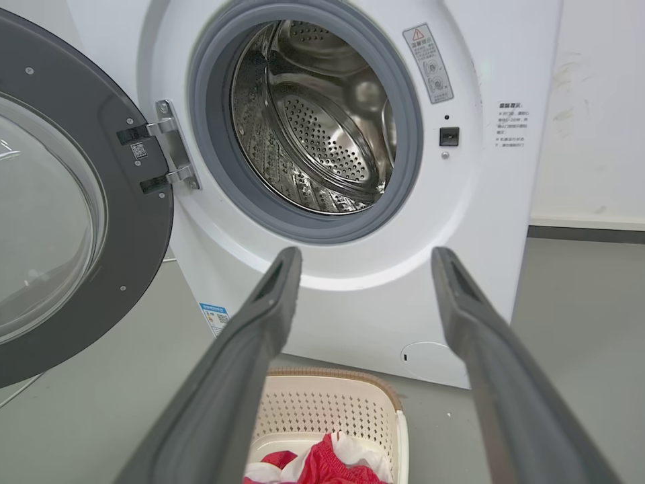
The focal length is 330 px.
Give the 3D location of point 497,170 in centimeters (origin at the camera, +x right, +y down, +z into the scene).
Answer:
(19.9, -8.2, 35.9)

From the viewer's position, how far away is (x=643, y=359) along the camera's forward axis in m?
0.58

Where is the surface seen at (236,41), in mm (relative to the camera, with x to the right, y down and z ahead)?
(-112, -261, 440)

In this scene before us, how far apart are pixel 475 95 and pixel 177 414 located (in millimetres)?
385

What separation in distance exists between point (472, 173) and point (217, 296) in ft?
1.79

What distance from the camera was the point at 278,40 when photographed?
769mm

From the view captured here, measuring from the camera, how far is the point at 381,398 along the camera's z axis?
0.50 metres

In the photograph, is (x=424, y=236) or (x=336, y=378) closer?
(x=424, y=236)

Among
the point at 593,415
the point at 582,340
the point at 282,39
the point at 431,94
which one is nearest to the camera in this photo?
the point at 431,94

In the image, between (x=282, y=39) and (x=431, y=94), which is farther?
(x=282, y=39)

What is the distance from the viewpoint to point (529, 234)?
0.97m

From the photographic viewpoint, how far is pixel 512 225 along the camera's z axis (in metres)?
0.39

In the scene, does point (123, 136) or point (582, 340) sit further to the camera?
point (582, 340)

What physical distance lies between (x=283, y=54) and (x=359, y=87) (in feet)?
0.65

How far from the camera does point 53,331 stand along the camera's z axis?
0.50 meters

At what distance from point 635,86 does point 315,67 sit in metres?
0.77

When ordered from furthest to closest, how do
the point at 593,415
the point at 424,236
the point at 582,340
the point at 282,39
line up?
the point at 282,39 → the point at 582,340 → the point at 593,415 → the point at 424,236

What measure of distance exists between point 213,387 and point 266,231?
0.52 m

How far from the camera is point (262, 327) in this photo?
86 millimetres

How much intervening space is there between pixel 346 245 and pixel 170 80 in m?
0.35

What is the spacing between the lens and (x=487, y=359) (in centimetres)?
7.0

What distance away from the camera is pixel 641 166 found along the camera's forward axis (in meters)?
0.76

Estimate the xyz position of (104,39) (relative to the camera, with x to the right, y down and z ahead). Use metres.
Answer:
(-0.303, -0.281, 0.479)
